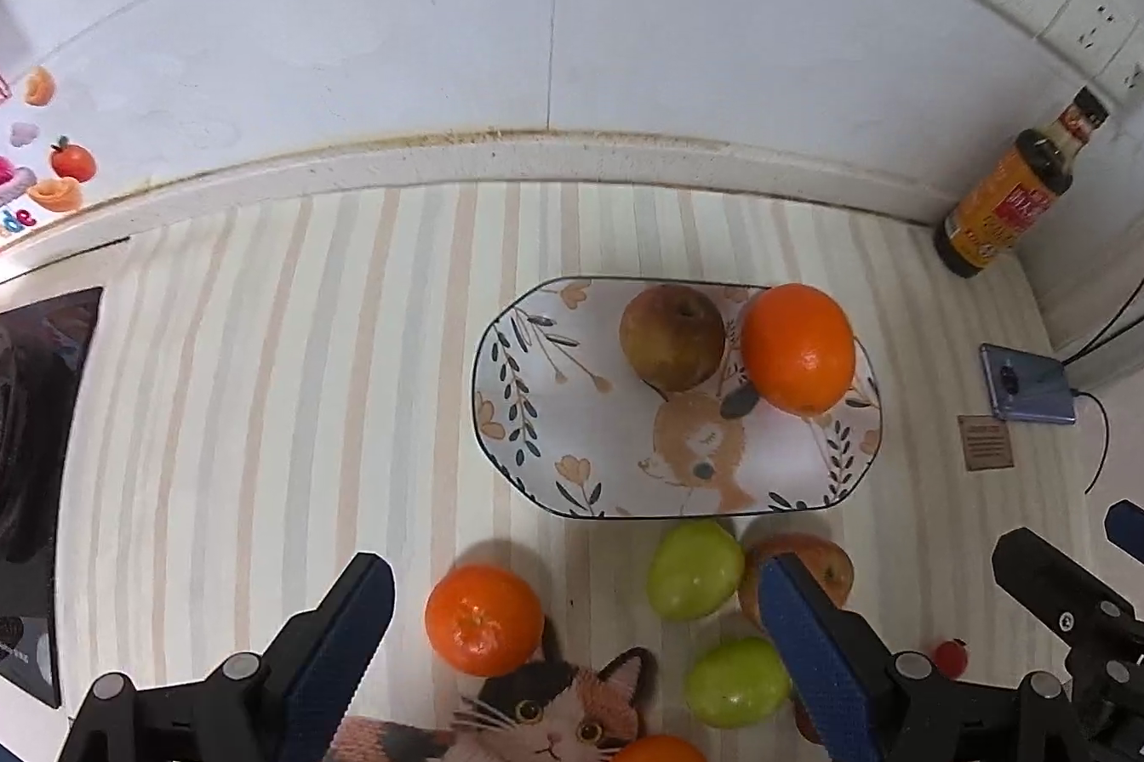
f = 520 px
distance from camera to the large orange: 27.9 cm
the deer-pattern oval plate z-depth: 31.6 cm
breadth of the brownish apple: 6.2 cm
